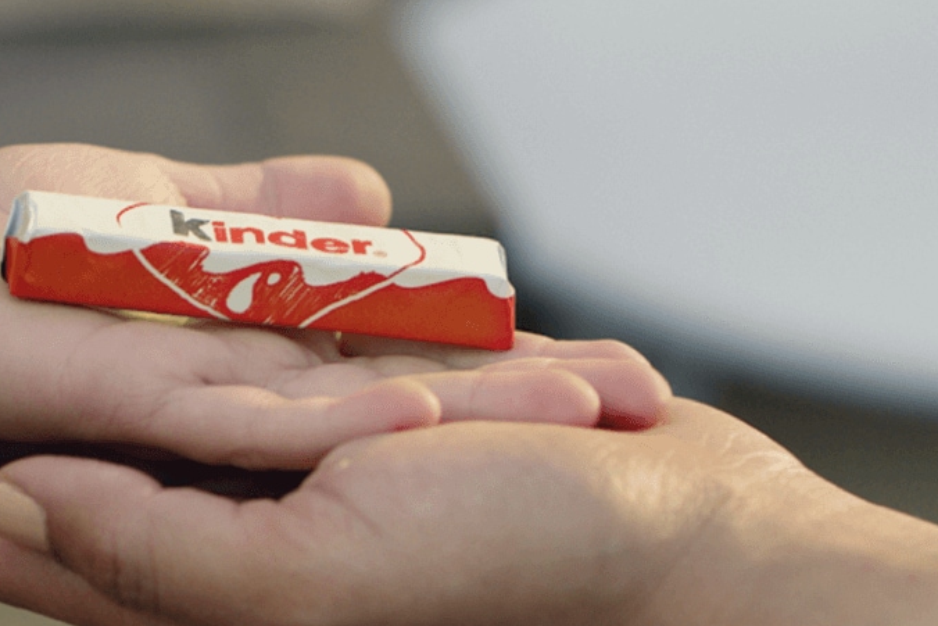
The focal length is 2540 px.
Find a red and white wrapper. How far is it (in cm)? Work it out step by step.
Position in the image: (257, 268)
Edges: (7, 243), (512, 297)
Size in pixels = sqrt((512 - 7)**2 + (297 - 243)**2) = 508 px
True size ~ 8.5 cm
Distance from the camera = focal length * true size / size in pixels = 2540 * 8.5 / 508 = 42.5 cm
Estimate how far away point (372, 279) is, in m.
0.425
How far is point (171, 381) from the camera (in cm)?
40.9
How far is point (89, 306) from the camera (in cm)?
42.3
